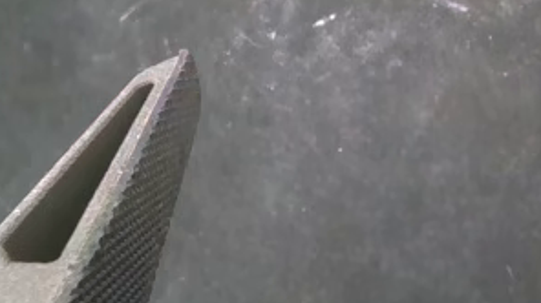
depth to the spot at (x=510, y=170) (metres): 0.224
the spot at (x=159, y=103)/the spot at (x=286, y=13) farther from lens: spot at (x=286, y=13)
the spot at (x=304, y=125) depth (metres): 0.265
